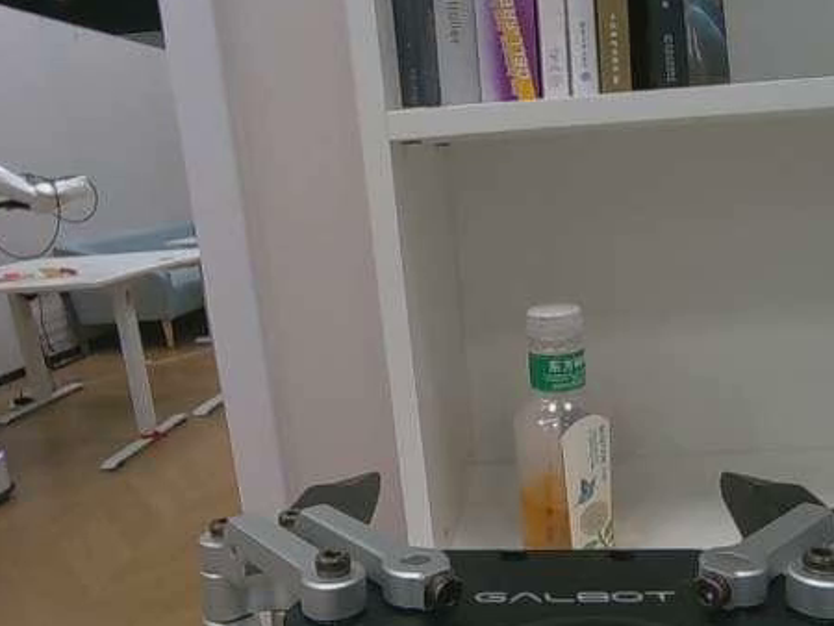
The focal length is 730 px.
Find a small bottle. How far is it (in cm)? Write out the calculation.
Pixel: (562, 439)
Opposite edges: (515, 428), (608, 425)
Span in pixels = sqrt((608 - 515)**2 + (428 - 425)**2) = 93 px
True span ~ 6.7 cm
Distance = focal length * true span / span in pixels = 730 * 6.7 / 93 = 52.6 cm
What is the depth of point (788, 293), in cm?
70.5
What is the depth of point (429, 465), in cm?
52.6
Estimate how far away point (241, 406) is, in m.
0.771
